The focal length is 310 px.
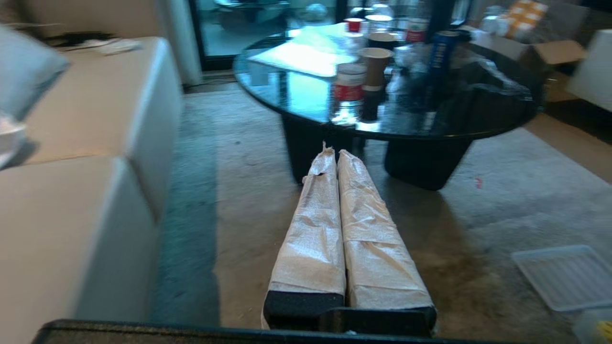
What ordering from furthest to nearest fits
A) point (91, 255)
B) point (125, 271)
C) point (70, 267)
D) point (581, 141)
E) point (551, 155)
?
point (581, 141) → point (551, 155) → point (125, 271) → point (91, 255) → point (70, 267)

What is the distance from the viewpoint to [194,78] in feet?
6.26

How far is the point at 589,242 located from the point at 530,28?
123.8cm

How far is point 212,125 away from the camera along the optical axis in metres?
1.54

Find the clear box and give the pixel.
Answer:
(593, 327)

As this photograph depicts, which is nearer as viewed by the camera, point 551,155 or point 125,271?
point 125,271

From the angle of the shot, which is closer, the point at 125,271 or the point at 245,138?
the point at 125,271

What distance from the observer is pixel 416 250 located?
38.00 inches

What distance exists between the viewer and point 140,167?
686mm

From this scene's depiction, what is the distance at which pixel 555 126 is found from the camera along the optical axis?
5.249ft

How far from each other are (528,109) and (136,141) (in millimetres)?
955

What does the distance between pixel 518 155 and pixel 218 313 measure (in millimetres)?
1397

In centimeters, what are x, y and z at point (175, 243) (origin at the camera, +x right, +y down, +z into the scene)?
(-41.1, 20.8, 97.4)

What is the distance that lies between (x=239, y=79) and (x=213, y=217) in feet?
1.55

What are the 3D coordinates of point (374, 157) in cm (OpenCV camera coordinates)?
(30.1, -9.0, 134.5)

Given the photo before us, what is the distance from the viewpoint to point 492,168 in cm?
130.1

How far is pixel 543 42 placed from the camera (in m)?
1.80

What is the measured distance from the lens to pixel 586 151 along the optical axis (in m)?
1.43
